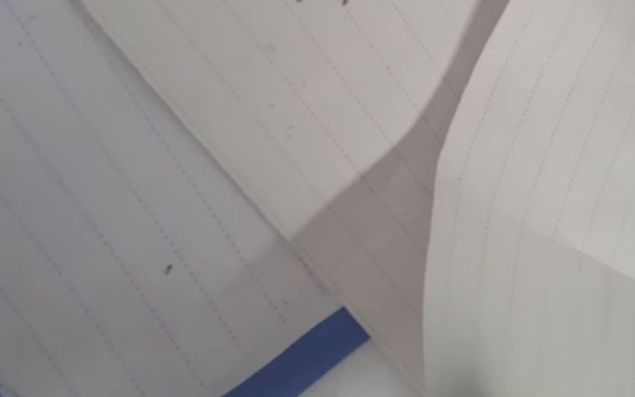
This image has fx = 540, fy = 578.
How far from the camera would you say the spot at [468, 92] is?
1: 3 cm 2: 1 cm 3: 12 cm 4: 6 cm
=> 3: 12 cm
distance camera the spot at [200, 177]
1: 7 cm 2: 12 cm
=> 2: 12 cm
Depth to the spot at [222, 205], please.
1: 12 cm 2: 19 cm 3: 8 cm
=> 1: 12 cm
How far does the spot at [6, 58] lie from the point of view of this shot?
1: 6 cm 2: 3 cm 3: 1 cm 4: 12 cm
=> 4: 12 cm
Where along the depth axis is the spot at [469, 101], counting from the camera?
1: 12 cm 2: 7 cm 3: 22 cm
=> 1: 12 cm
